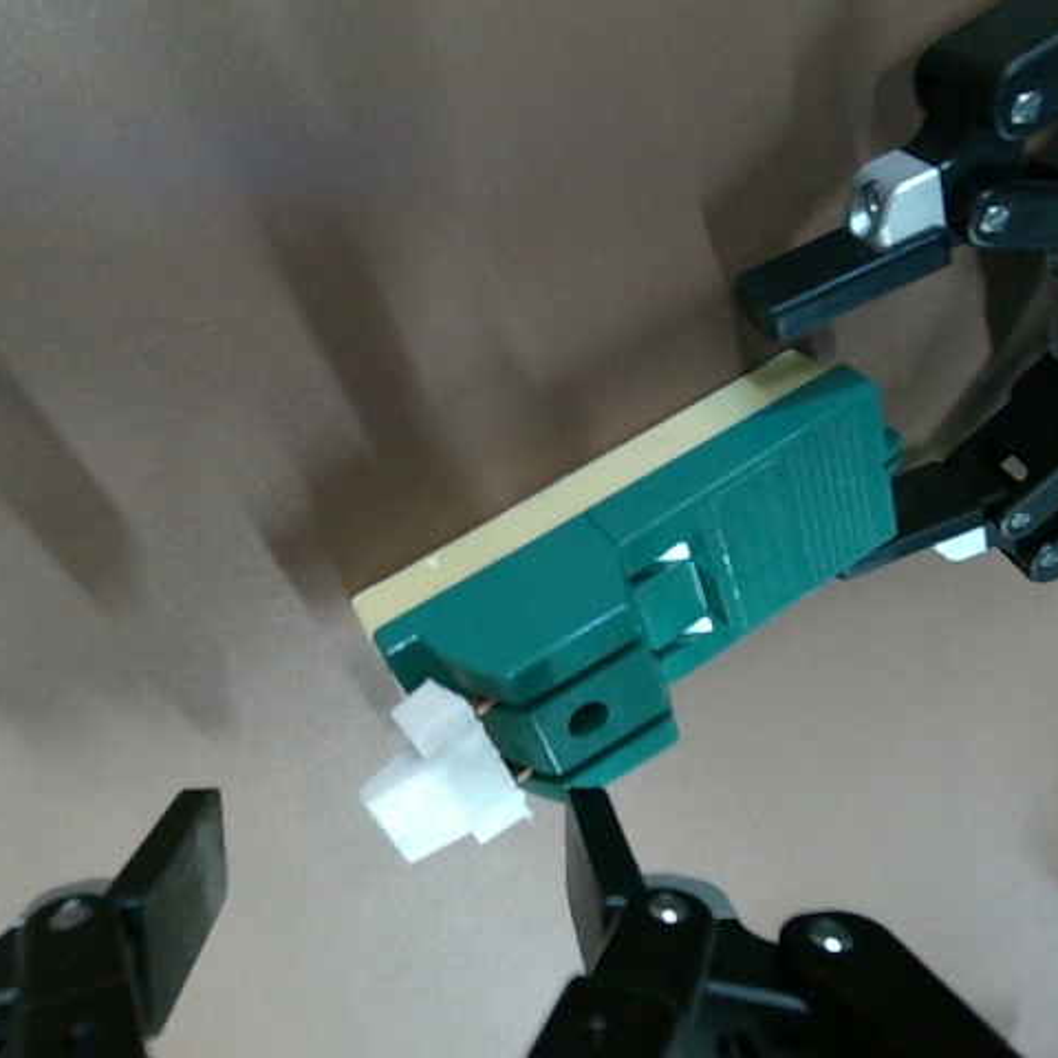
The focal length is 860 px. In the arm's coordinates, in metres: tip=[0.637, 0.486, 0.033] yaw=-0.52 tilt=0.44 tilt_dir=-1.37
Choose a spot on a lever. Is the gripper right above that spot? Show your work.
Lever: at (444, 787)
Where the gripper would land: (396, 843)
Offset right in the image ≈ 0.009 m
Offset up in the image ≈ 0.013 m
Image right, in the arm's axes = (cos(yaw), sin(yaw)) = (cos(-0.52), sin(-0.52)) = (0.868, -0.497)
Image up, in the arm's axes = (-sin(yaw), cos(yaw)) = (0.497, 0.868)
Move = offset right × image right + offset up × image up = 0.009 × (0.868, -0.497) + 0.013 × (0.497, 0.868) = (0.014, 0.007) m
New position = tip + move = (0.637, 0.486) + (0.014, 0.007) = (0.651, 0.493) m
Length of the move = √(0.014² + 0.007²) = 0.016 m
Lined up (within 0.02 m)? 0.016 < 0.02, so yes
